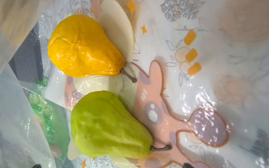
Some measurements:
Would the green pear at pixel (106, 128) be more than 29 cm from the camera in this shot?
no
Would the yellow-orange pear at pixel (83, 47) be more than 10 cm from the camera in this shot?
yes
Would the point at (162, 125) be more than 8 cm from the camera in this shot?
yes
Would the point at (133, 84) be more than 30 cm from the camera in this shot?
no
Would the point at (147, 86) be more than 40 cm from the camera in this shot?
no
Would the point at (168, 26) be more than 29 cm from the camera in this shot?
no
